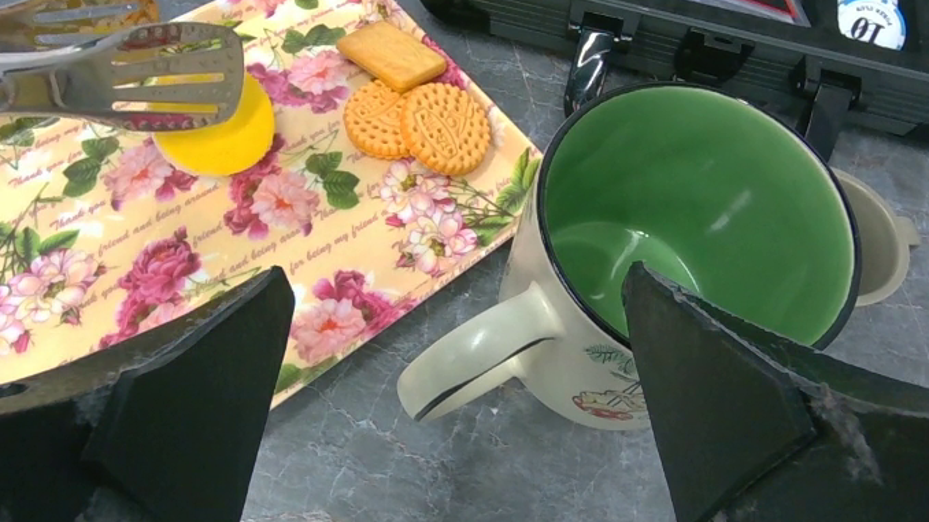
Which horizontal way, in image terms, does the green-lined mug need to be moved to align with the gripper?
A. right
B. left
B. left
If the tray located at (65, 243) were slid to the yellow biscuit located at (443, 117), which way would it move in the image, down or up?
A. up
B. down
A. up
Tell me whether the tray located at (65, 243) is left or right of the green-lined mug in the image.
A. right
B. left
B. left
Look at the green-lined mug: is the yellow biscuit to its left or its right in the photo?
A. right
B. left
B. left
